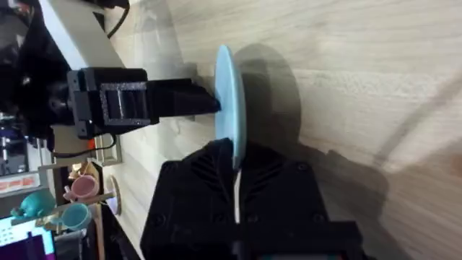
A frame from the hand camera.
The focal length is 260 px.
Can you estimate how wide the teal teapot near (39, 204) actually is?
2.0 inches
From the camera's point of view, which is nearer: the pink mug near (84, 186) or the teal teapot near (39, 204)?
the teal teapot
